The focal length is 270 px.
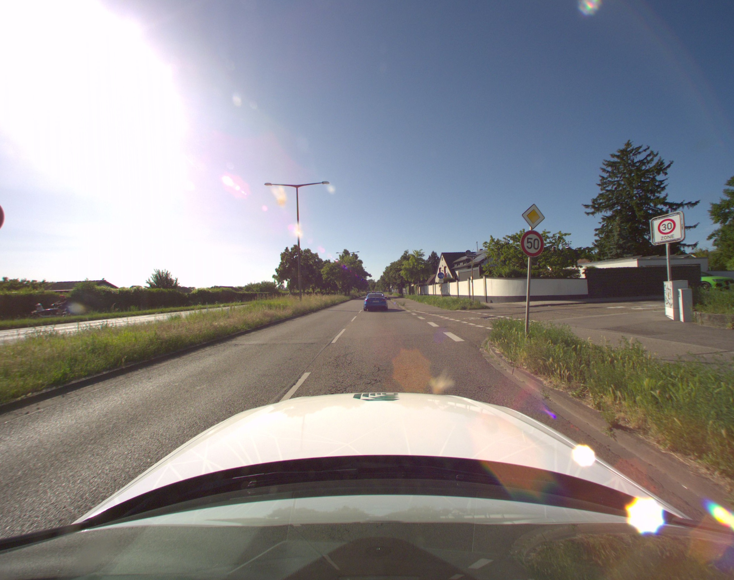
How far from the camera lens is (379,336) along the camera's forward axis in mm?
8944

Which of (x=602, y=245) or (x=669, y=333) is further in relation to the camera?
(x=602, y=245)

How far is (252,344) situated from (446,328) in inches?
254

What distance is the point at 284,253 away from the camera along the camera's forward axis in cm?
7238

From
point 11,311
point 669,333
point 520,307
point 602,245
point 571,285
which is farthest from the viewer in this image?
point 602,245

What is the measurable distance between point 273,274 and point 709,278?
7465 centimetres

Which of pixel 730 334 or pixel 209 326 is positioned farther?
pixel 209 326

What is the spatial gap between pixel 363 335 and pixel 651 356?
22.1 feet

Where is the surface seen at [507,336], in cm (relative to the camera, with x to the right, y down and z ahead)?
(285, 100, 576)

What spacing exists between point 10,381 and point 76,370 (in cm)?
92

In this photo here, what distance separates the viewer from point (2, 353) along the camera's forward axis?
4.88 metres

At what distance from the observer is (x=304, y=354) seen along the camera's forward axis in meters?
6.64

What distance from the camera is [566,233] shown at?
18.3m

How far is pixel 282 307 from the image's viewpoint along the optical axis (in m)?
17.8

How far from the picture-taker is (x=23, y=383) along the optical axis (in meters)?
4.24

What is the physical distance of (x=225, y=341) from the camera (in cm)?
880

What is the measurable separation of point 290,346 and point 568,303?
16520mm

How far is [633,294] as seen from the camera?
18058mm

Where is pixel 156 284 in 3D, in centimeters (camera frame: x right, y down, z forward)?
(-3164, -53, 4023)

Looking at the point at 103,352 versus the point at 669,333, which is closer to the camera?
the point at 103,352

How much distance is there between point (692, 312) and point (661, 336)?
2967 millimetres

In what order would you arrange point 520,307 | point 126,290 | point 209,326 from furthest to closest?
point 126,290
point 520,307
point 209,326

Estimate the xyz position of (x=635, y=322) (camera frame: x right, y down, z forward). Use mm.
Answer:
(7866, 998, 8215)
